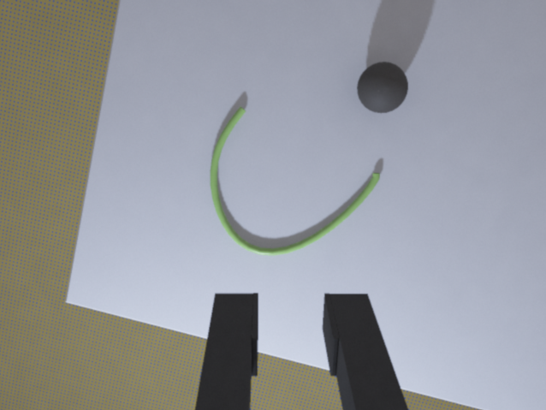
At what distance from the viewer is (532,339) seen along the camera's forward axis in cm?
48.0

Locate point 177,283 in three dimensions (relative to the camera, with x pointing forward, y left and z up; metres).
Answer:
(0.486, 0.094, -0.078)

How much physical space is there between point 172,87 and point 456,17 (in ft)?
0.848

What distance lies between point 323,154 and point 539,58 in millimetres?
205

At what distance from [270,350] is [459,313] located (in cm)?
18.9

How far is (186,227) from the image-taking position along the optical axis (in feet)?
1.558

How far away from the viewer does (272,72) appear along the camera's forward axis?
17.46 inches

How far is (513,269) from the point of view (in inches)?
18.41

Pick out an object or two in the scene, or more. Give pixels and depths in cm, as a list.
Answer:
- ball (382, 87): 40.0 cm

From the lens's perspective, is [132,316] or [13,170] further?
[13,170]

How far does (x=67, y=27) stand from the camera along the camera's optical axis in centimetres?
116.0

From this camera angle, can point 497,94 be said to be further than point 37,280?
No

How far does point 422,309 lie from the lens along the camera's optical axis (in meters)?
0.480

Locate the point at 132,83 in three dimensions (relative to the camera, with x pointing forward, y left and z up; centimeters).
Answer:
(45.1, 12.9, 11.1)

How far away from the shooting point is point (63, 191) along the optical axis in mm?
1236

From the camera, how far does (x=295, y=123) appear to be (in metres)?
0.451

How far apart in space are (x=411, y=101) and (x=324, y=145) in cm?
8.7

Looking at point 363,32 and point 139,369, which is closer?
point 363,32
